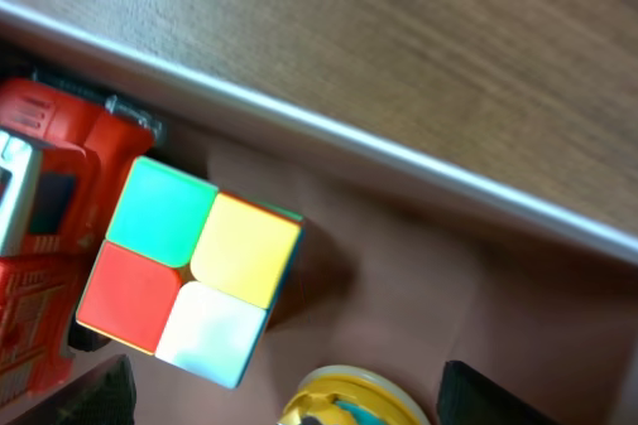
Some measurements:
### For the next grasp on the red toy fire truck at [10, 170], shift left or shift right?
left

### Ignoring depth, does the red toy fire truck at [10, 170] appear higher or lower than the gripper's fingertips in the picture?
Higher.

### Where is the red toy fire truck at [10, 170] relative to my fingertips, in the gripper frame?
Left by 6.8 cm, up by 4.3 cm, forward by 2.1 cm.

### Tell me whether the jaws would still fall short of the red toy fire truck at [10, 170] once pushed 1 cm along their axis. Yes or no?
Yes.

